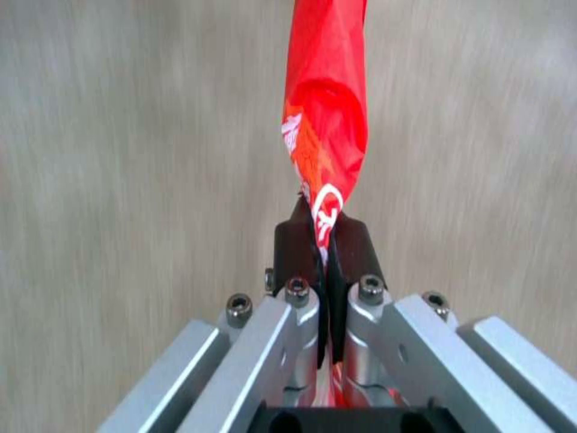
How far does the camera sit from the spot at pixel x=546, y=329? Approximately 0.346 m
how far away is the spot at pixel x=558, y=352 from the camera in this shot Approximately 0.343 m
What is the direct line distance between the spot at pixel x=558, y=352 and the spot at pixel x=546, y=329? Approximately 0.022 m
